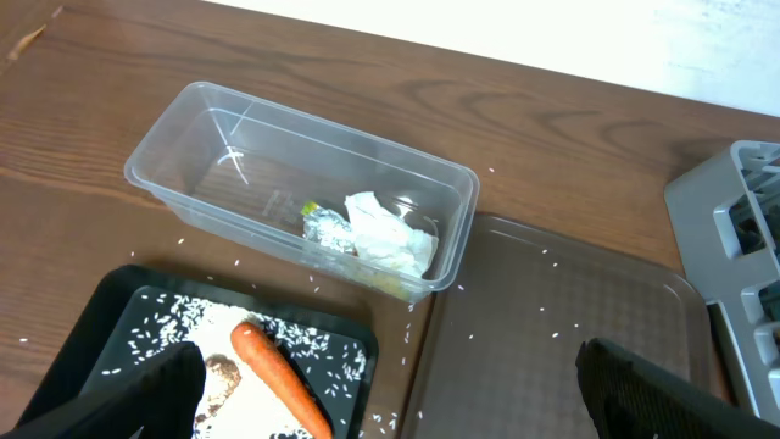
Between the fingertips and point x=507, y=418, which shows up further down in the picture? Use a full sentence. In the picture, point x=507, y=418 appears further down.
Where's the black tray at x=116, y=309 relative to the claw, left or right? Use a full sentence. To center on the black tray at x=116, y=309, the arm must translate left.
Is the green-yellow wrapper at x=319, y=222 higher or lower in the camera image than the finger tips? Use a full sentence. The green-yellow wrapper at x=319, y=222 is higher in the camera image.
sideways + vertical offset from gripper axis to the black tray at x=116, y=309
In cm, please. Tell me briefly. Move the gripper 27.3 cm left and 17.7 cm down.
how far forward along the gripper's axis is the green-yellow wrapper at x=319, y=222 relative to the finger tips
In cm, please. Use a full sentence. The fingertips would draw level with the green-yellow wrapper at x=319, y=222 after a forward move of 31.4 cm.
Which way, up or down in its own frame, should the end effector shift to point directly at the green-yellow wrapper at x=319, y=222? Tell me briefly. It's down.
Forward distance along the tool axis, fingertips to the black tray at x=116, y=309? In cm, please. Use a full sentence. In the pointing direction, the distance still to close between the jaws and the black tray at x=116, y=309 is 23.7 cm.
